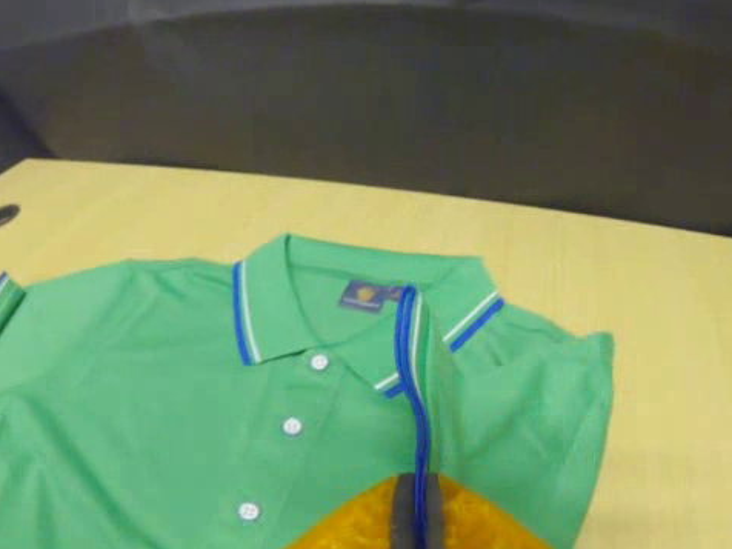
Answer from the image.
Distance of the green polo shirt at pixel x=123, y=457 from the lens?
21.0 centimetres.
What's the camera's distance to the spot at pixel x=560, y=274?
33.8 centimetres.
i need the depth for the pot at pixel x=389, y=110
Can't see any pot.
